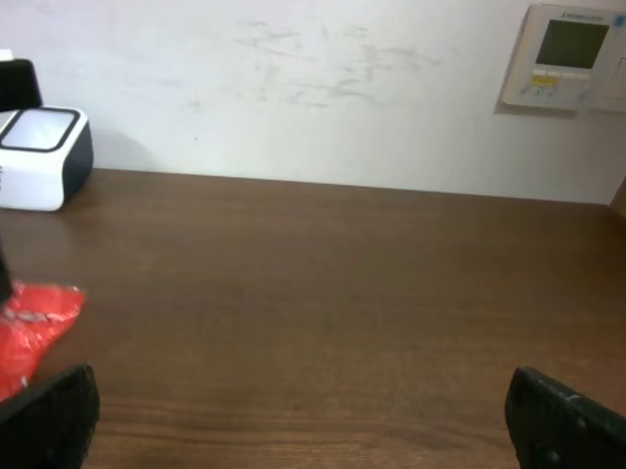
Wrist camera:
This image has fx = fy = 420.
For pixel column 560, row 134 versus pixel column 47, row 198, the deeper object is pixel column 560, row 134.
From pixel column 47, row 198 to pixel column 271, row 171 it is 0.297m.
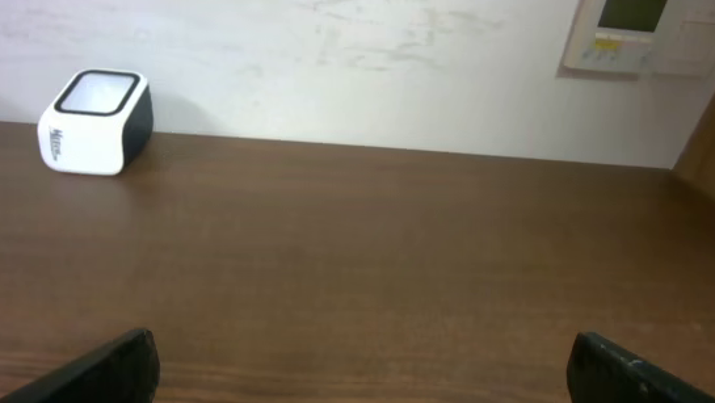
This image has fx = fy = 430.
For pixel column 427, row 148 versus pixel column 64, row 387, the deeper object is pixel column 427, row 148.
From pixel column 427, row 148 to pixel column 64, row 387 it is 0.617m.
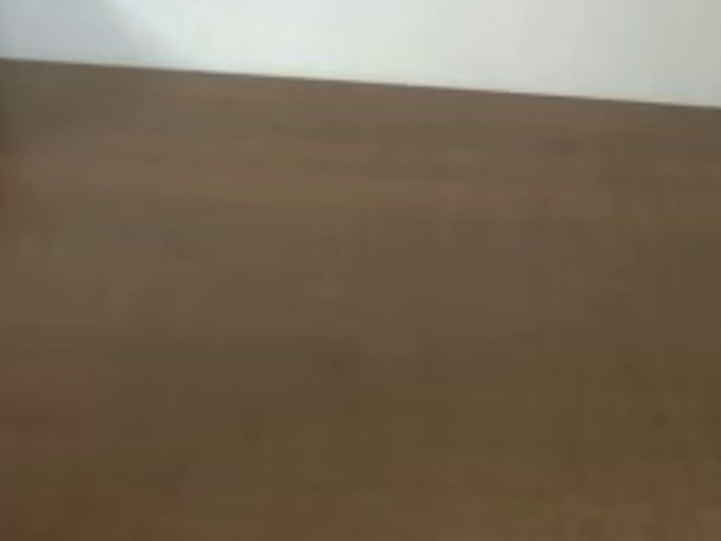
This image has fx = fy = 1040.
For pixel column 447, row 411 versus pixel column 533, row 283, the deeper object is pixel column 533, row 283.
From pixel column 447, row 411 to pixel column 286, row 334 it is 0.075m.
